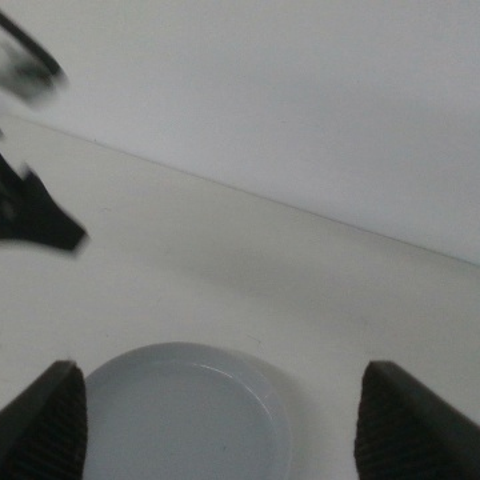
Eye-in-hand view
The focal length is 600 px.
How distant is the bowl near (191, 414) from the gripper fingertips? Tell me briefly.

The Euclidean distance from the gripper fingertips to the bowl near (191, 414) is 41 cm.

